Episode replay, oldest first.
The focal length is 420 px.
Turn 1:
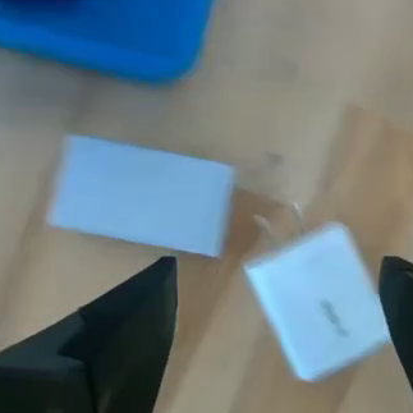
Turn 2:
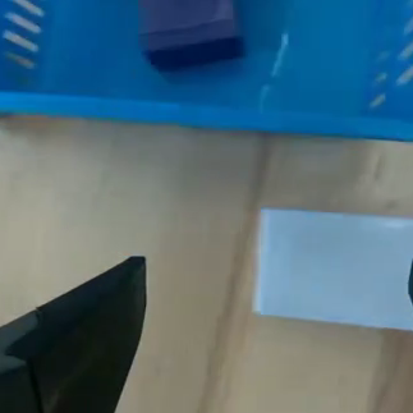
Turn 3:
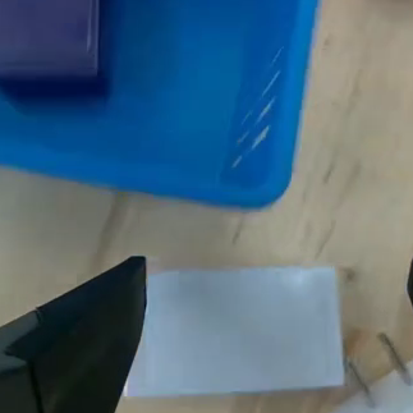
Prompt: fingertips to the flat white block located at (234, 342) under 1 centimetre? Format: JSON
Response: {"result": false}

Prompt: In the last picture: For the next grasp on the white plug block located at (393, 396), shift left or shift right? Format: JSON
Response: {"result": "right"}

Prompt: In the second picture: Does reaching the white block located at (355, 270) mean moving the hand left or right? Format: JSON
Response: {"result": "right"}

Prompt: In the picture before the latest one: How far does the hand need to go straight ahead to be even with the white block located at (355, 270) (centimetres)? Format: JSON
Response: {"result_cm": 2.7}

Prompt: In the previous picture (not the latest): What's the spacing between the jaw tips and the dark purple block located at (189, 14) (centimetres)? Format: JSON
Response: {"result_cm": 9.4}

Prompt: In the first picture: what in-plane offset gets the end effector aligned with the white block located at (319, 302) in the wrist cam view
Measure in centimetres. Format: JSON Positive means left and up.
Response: {"left_cm": -1.6, "up_cm": -2.8}

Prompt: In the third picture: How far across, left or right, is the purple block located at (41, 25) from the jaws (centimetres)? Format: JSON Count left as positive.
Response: {"left_cm": 7.4}

